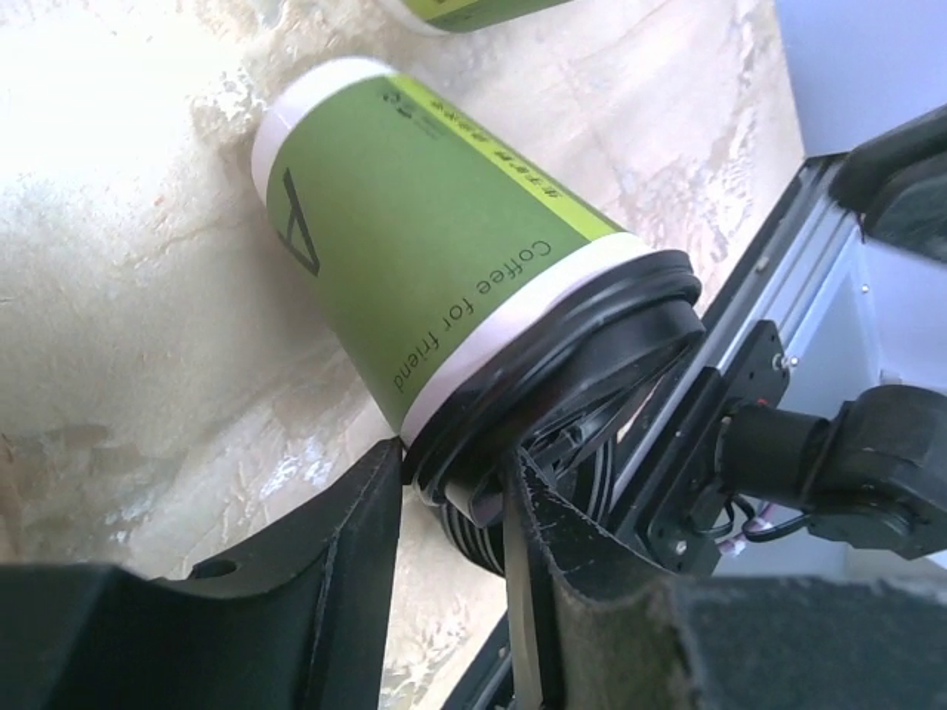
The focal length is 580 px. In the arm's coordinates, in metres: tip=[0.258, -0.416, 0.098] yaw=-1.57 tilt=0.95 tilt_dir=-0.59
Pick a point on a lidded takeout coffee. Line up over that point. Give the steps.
Lidded takeout coffee: at (429, 252)
Where the gripper would land: (313, 405)
Error right in the picture ≈ -0.011 m (measured in the arm's xy plane; from this camera angle, the point appears right of the landing spot)
Error up in the picture ≈ 0.050 m
Picture right, in the arm's axes = (cos(yaw), sin(yaw)) = (cos(-1.57), sin(-1.57)) = (0.001, -1.000)
Picture up, in the arm's axes = (-sin(yaw), cos(yaw)) = (1.000, 0.001)
Move = error right × picture right + error up × picture up = -0.011 × (0.001, -1.000) + 0.050 × (1.000, 0.001) = (0.050, 0.011) m
New position = tip + move = (0.258, -0.416) + (0.050, 0.011) = (0.308, -0.405) m
Distance to move = √(0.050² + 0.011²) = 0.051 m
Lined up before the move (within 0.02 m)? 0.051 ≥ 0.02, so no
